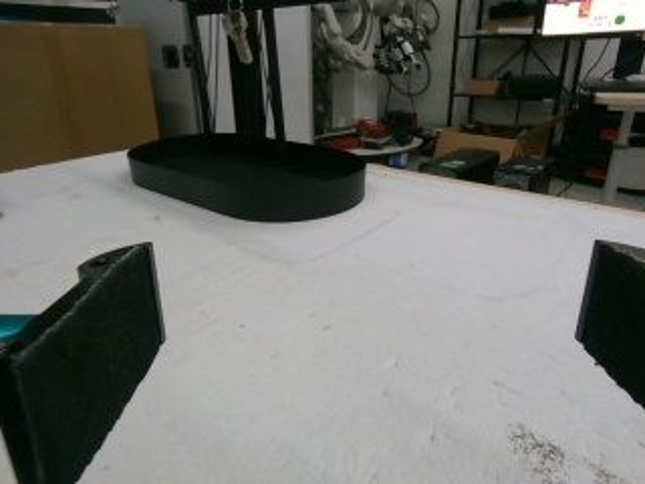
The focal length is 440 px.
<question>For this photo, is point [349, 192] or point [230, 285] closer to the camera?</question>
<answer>In the comparison between point [349, 192] and point [230, 285], the closer to the camera is point [230, 285].</answer>
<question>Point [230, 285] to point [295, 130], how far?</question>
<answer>Taking depth into account, point [230, 285] and point [295, 130] are 2.481 metres apart.</answer>
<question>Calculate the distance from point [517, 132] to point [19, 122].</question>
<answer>Measured point to point, point [517, 132] and point [19, 122] are 2.497 metres apart.</answer>
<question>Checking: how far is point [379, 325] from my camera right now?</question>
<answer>The distance between the lens and point [379, 325] is 0.229 metres.</answer>
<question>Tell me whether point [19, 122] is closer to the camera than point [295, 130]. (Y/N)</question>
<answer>Y</answer>
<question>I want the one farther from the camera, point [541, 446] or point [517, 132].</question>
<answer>Given point [541, 446] and point [517, 132], the farther one from the lens is point [517, 132].</answer>
